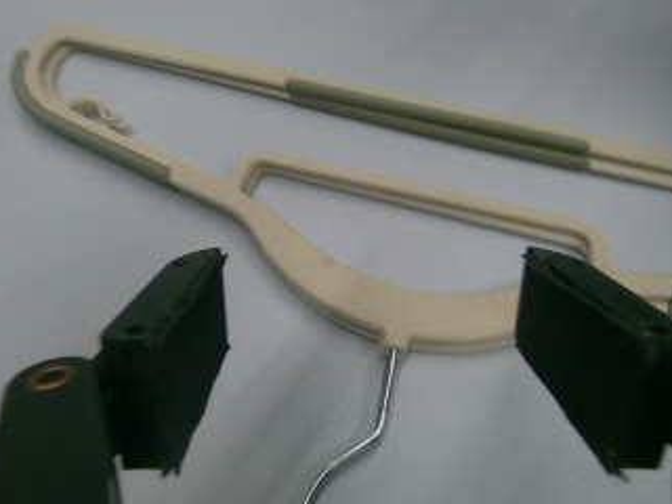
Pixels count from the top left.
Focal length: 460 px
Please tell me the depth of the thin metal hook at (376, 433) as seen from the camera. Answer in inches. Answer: That's 6in.
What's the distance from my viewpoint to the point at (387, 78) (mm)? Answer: The camera is 248mm from the point at (387, 78).
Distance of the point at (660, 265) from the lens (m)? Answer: About 0.19m.
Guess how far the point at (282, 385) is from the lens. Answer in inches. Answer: It's roughly 6in from the lens.
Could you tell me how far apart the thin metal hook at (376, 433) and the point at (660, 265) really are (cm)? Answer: They're about 14cm apart.
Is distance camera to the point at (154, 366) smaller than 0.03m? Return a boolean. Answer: False
